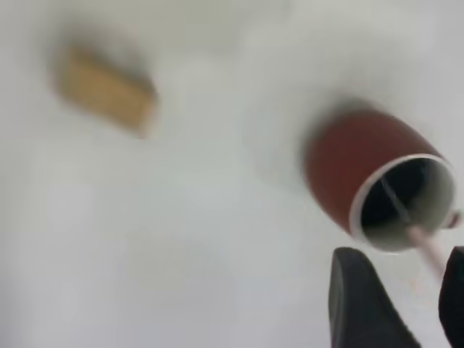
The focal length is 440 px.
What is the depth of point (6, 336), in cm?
40.9
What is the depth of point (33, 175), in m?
0.351
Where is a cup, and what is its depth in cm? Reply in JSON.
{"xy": [362, 170], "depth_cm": 31.5}
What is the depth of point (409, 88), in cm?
39.8
